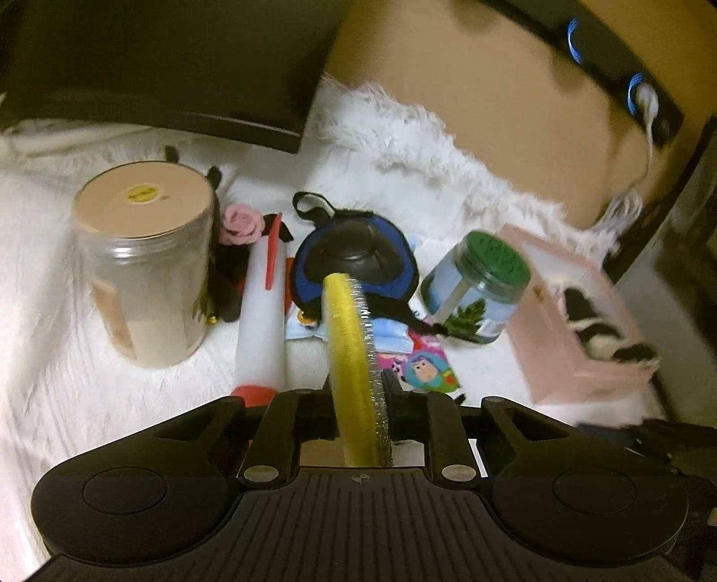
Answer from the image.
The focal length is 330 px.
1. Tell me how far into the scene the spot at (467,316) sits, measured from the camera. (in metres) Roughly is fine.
around 0.26 metres
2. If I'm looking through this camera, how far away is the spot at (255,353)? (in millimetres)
around 186 millimetres
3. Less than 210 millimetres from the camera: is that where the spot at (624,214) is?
nope
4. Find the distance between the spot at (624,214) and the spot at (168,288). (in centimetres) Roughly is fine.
around 59 centimetres
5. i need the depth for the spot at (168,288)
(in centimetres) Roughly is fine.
around 15 centimetres
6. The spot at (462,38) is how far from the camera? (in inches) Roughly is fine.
around 12 inches
